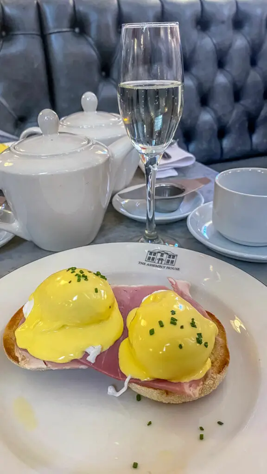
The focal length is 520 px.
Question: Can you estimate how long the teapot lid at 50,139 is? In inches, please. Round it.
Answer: 3

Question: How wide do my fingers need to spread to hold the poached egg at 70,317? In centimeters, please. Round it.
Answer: 8

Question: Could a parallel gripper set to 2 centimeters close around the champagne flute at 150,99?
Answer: No

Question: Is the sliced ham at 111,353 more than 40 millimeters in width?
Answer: Yes

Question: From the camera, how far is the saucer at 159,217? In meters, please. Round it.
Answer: 0.55

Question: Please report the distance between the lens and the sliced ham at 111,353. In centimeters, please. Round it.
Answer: 38

